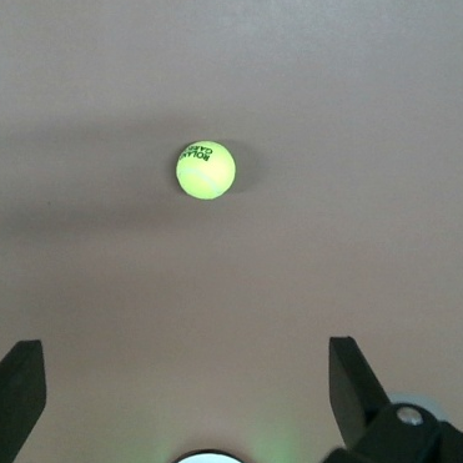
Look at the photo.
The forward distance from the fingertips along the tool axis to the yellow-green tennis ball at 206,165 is 15.0 inches.
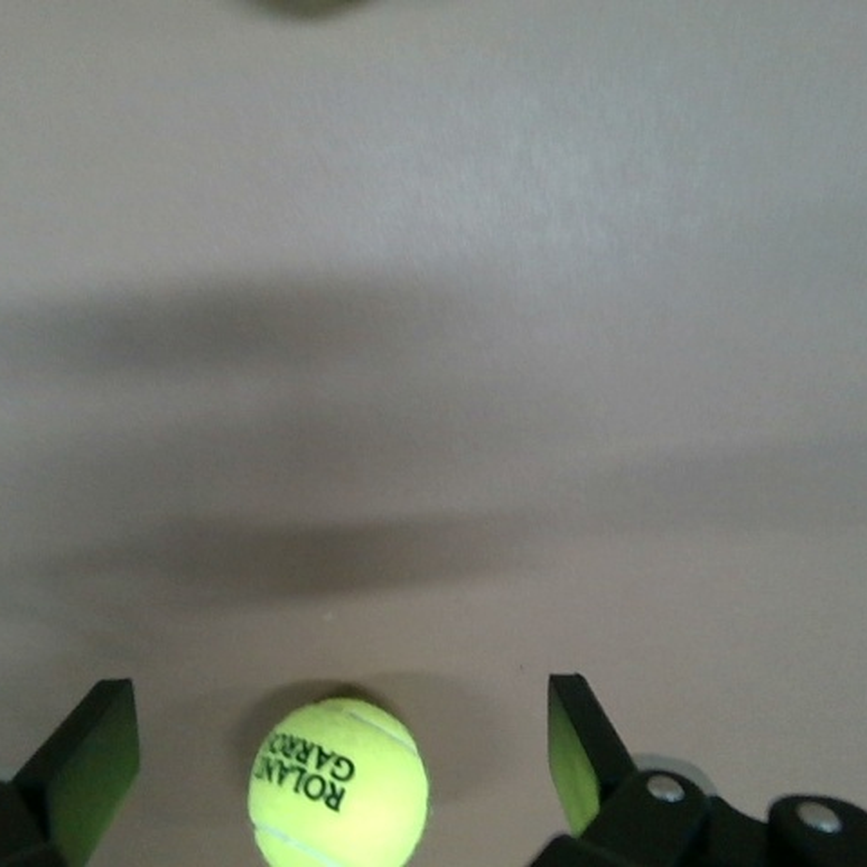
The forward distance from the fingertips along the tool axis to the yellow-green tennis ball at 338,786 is 2.8 inches.
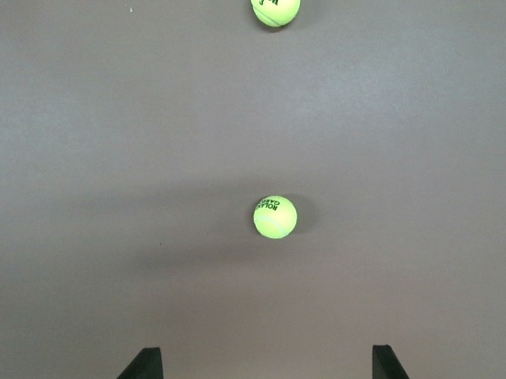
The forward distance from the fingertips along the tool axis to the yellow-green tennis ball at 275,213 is 14.9 inches.
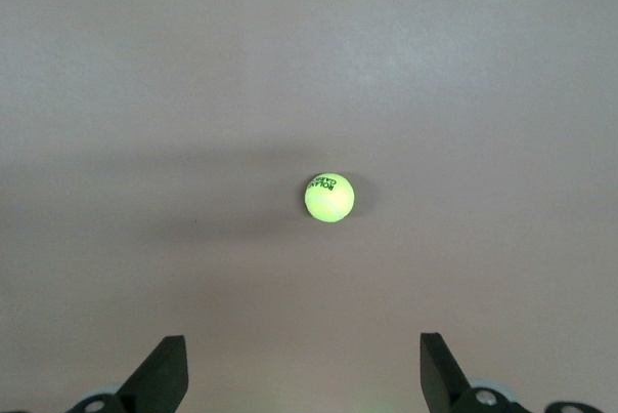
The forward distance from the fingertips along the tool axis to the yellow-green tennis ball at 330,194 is 14.4 inches.
